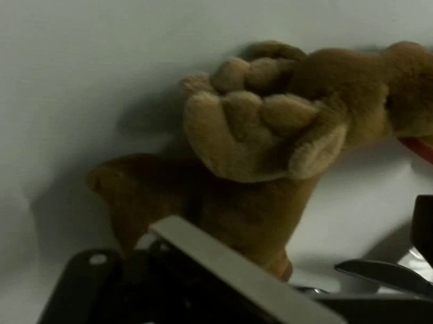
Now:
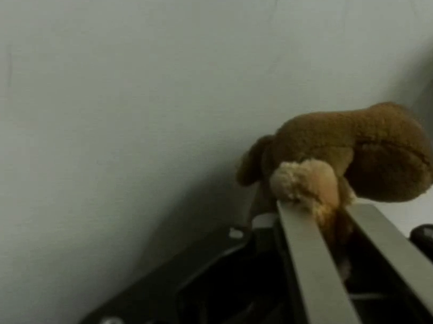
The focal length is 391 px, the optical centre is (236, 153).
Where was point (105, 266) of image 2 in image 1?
[2, 172]
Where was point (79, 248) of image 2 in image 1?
out of view
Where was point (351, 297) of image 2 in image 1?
on the gripper
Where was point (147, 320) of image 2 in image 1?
on the gripper
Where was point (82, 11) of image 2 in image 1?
out of view
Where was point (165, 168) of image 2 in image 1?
[66, 94]
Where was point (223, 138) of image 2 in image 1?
[126, 78]
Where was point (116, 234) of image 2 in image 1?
[14, 145]
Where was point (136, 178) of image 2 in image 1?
[36, 96]
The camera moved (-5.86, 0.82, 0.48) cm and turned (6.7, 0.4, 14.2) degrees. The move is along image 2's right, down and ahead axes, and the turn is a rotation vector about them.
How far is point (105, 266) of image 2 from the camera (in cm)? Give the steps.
Match in image 1: (2, 172)
Lens distortion: small
Without the rotation = (2, 172) rotated by (-6.7, -0.4, -14.2) degrees = (11, 277)
Parallax in x = 11 − 105 = -94 px
Pixels from centre = 11 − 236 = -225 px
Depth = (focal length × move right − pixels from centre × move ahead) / parallax = (391 × (-5.86) − (-225) × 0.48) / (-94) = (-2291.26 − (-108)) / (-94) = -2183.26 / (-94) = 23.2 cm
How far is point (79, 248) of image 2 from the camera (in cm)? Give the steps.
Match in image 1: out of view, so can't triangulate
Depth ≈ 22.6 cm
